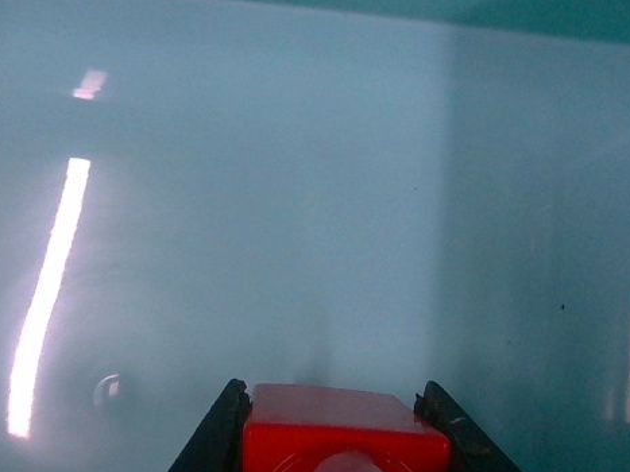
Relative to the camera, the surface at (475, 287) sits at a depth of 14 centimetres.
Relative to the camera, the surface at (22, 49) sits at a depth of 14 centimetres.
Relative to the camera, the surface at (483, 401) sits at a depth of 13 centimetres.
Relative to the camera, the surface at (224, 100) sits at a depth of 14 centimetres.
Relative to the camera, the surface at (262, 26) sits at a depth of 14 centimetres.
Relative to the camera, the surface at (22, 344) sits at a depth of 13 centimetres.
